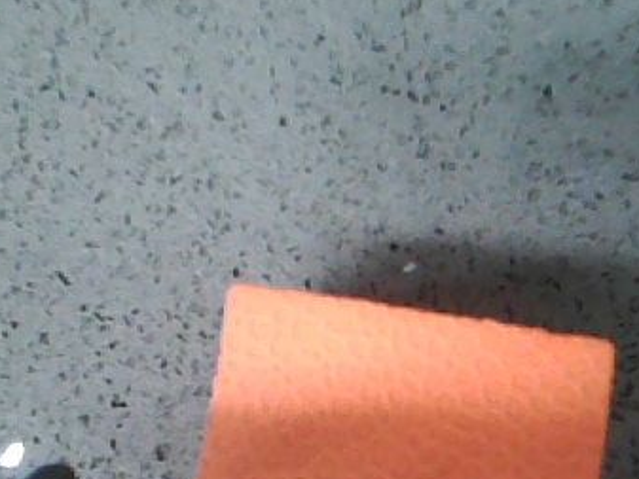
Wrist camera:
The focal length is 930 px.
point-to-point distance the surface at (264, 464)–the surface at (167, 8): 12.2 cm
the surface at (175, 124) ↔ the surface at (512, 305) distance: 8.6 cm
the surface at (167, 8) observed depth: 22.0 cm
line length the surface at (99, 158) to the surface at (526, 292): 10.0 cm
camera depth of the surface at (512, 305): 19.9 cm
the surface at (175, 124) vs the surface at (264, 464) closest: the surface at (264, 464)
sensor-to-surface at (99, 158) distance: 21.5 cm
